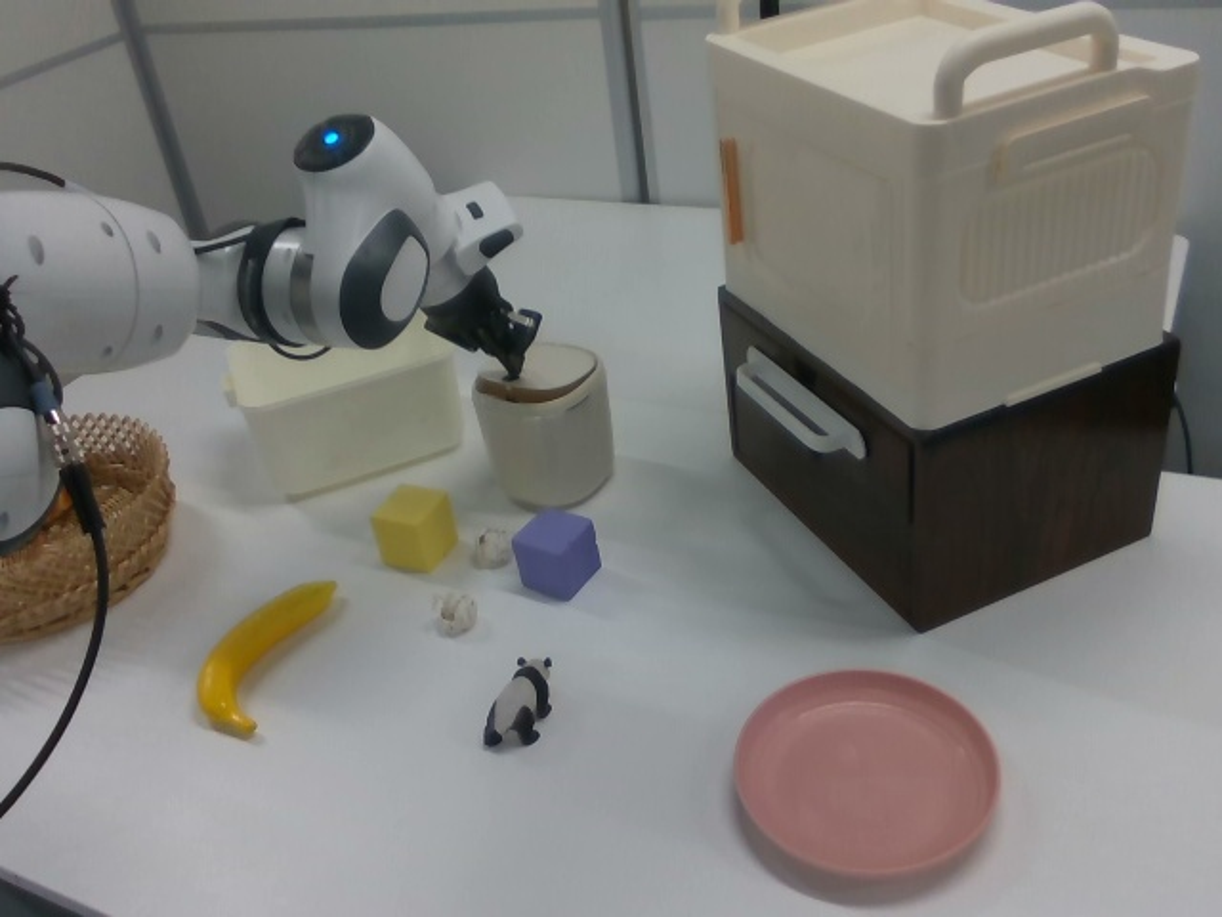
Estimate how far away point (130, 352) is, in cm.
70.2
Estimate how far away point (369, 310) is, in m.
0.899
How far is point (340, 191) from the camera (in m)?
0.890
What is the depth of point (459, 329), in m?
1.080
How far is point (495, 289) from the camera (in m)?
1.083
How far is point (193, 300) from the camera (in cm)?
72.8
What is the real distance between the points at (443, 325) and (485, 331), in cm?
4.8
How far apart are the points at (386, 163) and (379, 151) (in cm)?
1.1
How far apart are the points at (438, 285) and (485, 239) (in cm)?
5.8
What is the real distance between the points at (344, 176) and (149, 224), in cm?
21.1
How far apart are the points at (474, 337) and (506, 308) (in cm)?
5.4
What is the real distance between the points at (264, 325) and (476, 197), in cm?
22.5
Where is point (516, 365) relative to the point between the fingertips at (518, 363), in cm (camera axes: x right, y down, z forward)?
-0.1, 0.3, -1.5
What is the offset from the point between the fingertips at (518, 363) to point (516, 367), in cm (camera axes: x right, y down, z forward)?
-0.1, 0.5, -1.4
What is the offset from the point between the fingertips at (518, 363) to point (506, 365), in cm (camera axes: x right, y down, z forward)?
-1.0, 0.3, -1.8
